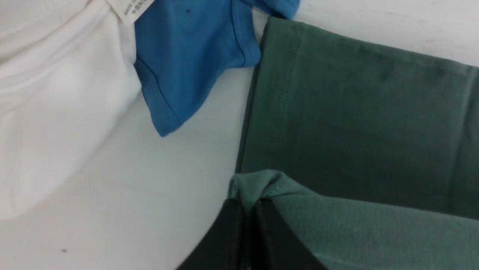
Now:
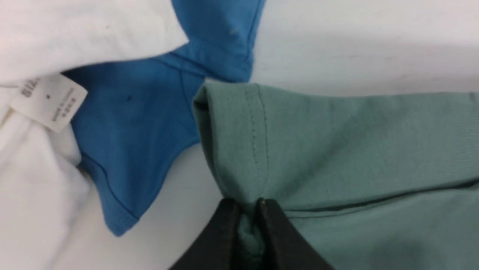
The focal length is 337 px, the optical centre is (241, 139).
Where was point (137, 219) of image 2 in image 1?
[180, 124]
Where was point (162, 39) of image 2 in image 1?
out of view
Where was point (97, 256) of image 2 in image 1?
[131, 157]
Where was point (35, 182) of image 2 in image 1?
[98, 70]
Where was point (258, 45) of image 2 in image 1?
out of view
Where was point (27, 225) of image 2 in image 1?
[80, 113]
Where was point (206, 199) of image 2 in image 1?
[237, 120]
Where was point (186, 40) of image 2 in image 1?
out of view
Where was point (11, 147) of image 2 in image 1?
[87, 30]
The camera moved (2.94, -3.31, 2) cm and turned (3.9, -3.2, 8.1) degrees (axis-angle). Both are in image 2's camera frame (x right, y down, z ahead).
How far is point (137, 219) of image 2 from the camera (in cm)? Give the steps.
Match in image 1: (180, 124)
Lens distortion: small
With the camera's turn undone = (180, 124) rotated by (-3.9, 3.2, -8.1) degrees = (199, 154)
Shift in y = 154 - 219 = -65 px
Pixels from centre = 154 - 139 = 15 px
Depth = (focal length × move down - pixels from centre × move ahead) / shift = (337 × (-3.31) - 15 × 2) / (-65) = (-1115.47 - 30) / (-65) = -1145.47 / (-65) = 17.6 cm
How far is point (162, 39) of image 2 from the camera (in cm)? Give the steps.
Match in image 1: out of view, so can't triangulate
Depth by eye ≈ 17.0 cm
